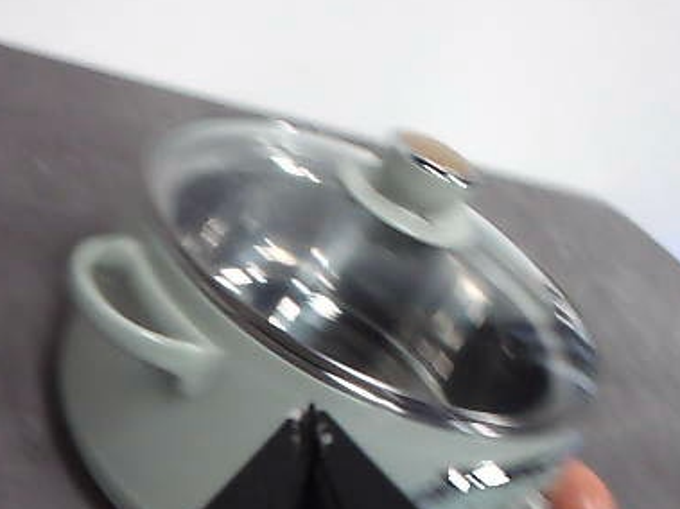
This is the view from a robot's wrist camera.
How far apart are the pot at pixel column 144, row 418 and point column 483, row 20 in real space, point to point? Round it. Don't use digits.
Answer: Seventy-six centimetres
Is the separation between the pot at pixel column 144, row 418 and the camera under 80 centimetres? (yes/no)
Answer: Yes
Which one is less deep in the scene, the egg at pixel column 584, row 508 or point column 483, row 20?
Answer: The egg at pixel column 584, row 508
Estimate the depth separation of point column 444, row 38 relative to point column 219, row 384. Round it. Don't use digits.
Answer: Sixty-five centimetres
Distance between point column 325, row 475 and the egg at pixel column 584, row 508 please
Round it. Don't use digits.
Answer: Forty-three centimetres
